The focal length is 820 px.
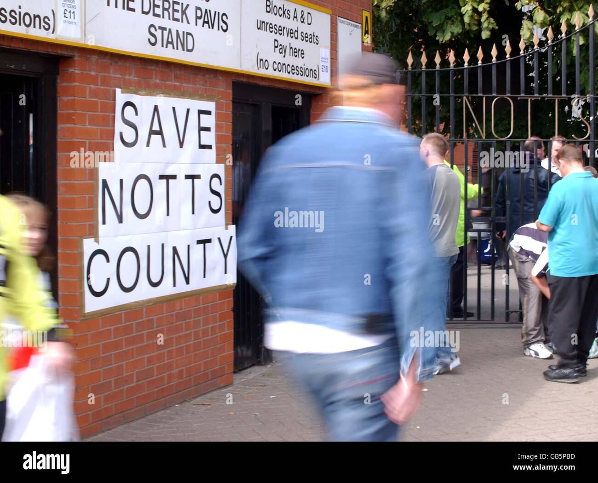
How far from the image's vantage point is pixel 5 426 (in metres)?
3.20

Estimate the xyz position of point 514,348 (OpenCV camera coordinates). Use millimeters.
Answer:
(2239, 1118, 8578)

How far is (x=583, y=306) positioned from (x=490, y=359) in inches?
54.1

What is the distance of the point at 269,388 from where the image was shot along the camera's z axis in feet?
22.6

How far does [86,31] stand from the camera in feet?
17.0

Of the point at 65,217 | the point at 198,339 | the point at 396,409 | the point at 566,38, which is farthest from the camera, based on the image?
the point at 566,38

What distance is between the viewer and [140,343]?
580 centimetres

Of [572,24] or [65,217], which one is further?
[572,24]

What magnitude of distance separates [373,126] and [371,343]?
0.75m

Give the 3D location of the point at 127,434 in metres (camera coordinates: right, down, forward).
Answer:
(-1.15, 1.29, 5.51)

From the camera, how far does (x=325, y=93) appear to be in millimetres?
8438

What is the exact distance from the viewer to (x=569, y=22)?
44.7ft

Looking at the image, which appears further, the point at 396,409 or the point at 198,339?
the point at 198,339

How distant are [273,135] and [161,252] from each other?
2599 millimetres

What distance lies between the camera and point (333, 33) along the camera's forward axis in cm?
831

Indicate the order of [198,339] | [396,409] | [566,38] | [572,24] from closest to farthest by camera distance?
[396,409]
[198,339]
[566,38]
[572,24]

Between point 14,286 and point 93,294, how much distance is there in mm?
2158

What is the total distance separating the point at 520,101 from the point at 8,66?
1393 cm

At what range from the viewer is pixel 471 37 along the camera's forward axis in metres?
16.4

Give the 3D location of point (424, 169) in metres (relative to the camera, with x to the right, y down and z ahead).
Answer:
(0.48, -0.27, 3.11)

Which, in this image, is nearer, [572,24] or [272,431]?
[272,431]

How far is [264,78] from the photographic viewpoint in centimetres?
734
